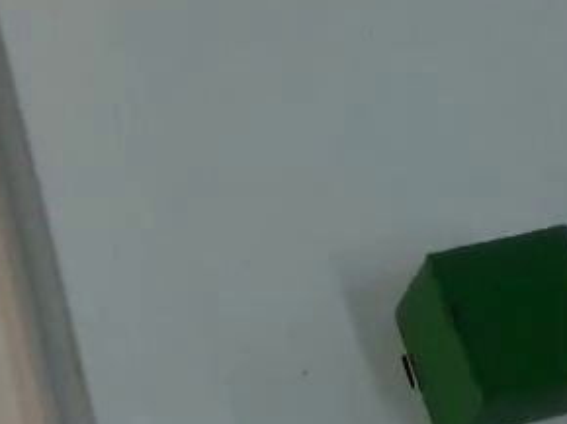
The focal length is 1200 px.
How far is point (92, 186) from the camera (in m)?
0.425
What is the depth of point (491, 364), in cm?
35.8
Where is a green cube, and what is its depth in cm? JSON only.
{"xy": [513, 333], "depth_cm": 36.3}
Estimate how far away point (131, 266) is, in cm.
41.4
